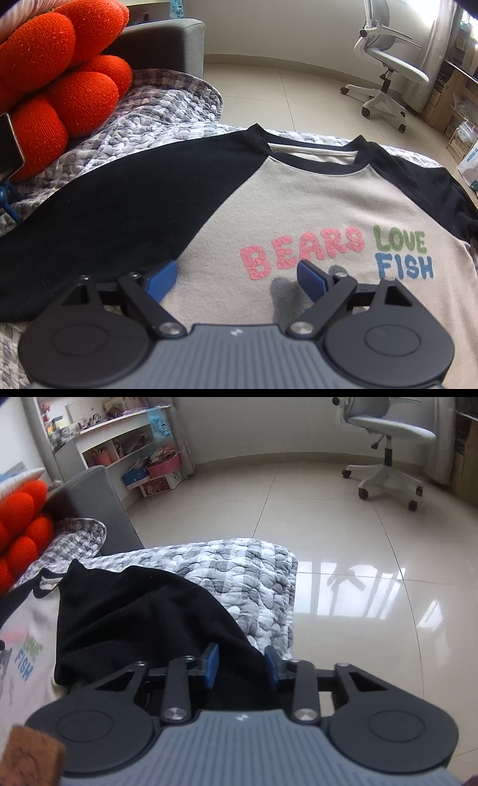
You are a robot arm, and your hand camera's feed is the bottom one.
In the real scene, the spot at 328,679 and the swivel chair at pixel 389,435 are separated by 1.262 meters, point to point.
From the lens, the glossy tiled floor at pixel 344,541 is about 0.822 meters away.
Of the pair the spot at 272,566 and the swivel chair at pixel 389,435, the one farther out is the swivel chair at pixel 389,435.
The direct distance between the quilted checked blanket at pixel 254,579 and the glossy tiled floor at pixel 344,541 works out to 0.763 meters.
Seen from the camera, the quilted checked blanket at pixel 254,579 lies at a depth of 0.213 meters.
